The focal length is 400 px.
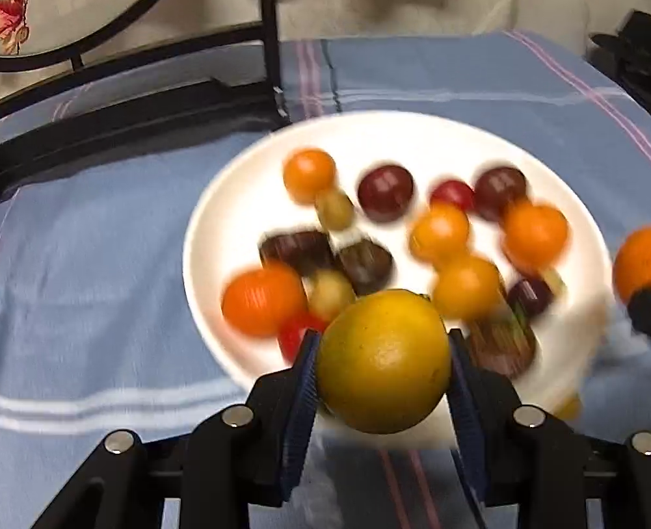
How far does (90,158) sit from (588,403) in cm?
45.3

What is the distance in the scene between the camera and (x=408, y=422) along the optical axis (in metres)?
0.099

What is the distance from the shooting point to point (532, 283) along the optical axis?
0.181 m

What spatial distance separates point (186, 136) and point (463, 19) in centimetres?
90.0

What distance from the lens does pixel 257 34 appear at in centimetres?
27.8

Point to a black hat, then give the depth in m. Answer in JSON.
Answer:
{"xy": [643, 33], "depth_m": 0.683}

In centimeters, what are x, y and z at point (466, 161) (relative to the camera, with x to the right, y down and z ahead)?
(10.8, -8.0, 28.7)

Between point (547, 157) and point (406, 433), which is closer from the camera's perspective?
point (406, 433)

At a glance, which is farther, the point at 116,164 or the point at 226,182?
the point at 116,164

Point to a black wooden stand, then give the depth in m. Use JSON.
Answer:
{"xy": [114, 122], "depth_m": 0.304}

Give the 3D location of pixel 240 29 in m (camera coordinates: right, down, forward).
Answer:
(-0.074, -0.184, 0.275)

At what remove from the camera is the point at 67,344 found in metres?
0.217

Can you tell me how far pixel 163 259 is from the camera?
0.258 meters

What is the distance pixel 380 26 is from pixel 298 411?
3.429 feet

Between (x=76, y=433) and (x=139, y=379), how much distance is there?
0.054 meters

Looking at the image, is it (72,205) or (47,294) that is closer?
(47,294)

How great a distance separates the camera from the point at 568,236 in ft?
0.695

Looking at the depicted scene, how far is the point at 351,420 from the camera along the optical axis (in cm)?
10.1

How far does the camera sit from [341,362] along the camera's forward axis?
0.100 metres
